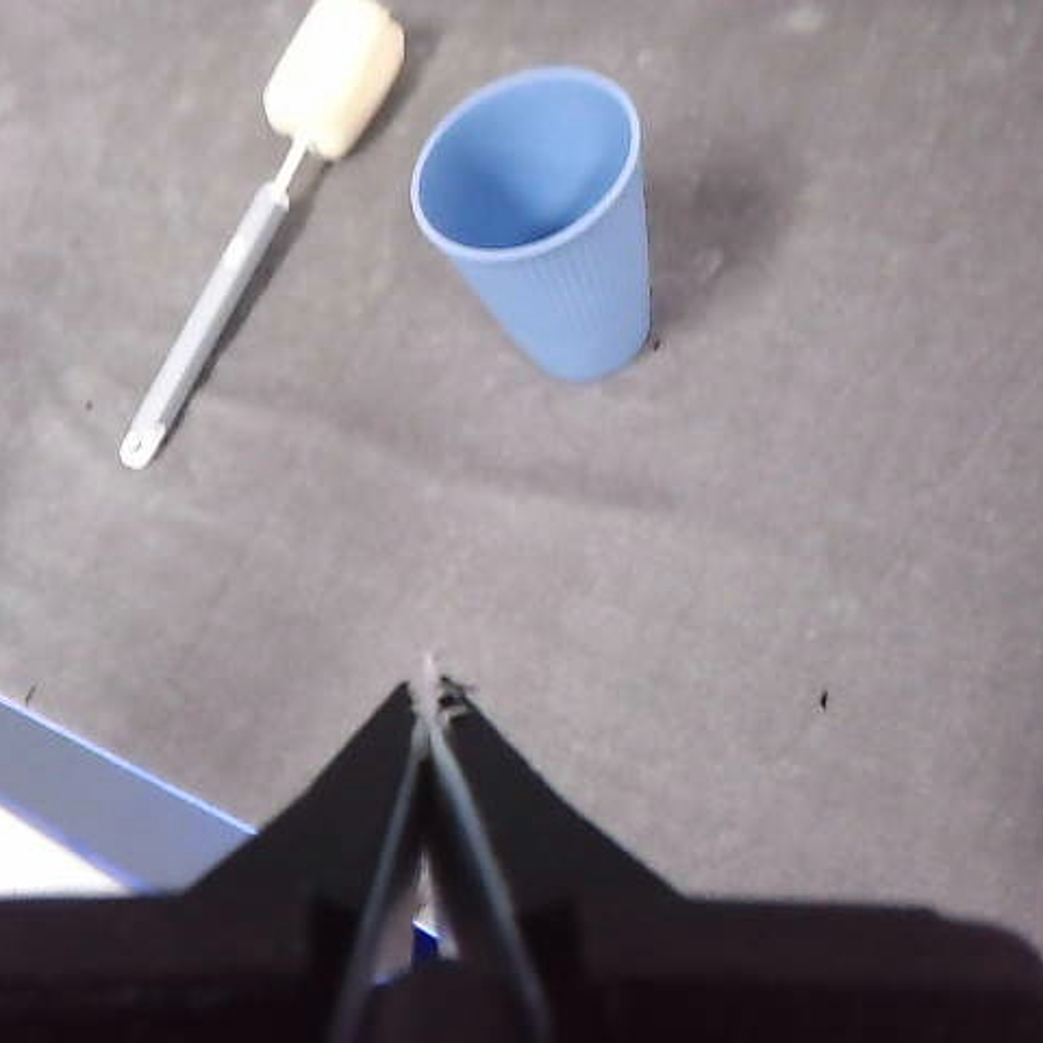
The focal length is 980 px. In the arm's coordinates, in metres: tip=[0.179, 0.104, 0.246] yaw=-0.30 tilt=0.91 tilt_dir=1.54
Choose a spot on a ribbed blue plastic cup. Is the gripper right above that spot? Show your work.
Ribbed blue plastic cup: at (529, 174)
Spot straight below the gripper: (646, 914)
Offset right in the image ≈ -0.009 m
Offset up in the image ≈ 0.264 m
Image right, in the arm's axes = (cos(yaw), sin(yaw)) = (cos(-0.30), sin(-0.30)) = (0.955, -0.296)
Image up, in the arm's axes = (-sin(yaw), cos(yaw)) = (0.296, 0.955)
Move = offset right × image right + offset up × image up = -0.009 × (0.955, -0.296) + 0.264 × (0.296, 0.955) = (0.070, 0.255) m
New position = tip + move = (0.179, 0.104) + (0.070, 0.255) = (0.249, 0.359) m
Distance to move = √(0.070² + 0.255²) = 0.264 m
Lined up (within 0.02 m)? 0.264 ≥ 0.02, so no
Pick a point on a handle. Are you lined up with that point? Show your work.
Handle: at (177, 379)
Spot straight below the gripper: (646, 914)
Offset right in the image ≈ -0.207 m
Offset up in the image ≈ 0.257 m
Image right, in the arm's axes = (cos(yaw), sin(yaw)) = (cos(-0.30), sin(-0.30)) = (0.955, -0.296)
Image up, in the arm's axes = (-sin(yaw), cos(yaw)) = (0.296, 0.955)
Move = offset right × image right + offset up × image up = -0.207 × (0.955, -0.296) + 0.257 × (0.296, 0.955) = (-0.122, 0.307) m
New position = tip + move = (0.179, 0.104) + (-0.122, 0.307) = (0.057, 0.411) m
Distance to move = √((-0.122)² + 0.307²) = 0.330 m
Lined up (within 0.02 m)? 0.330 ≥ 0.02, so no
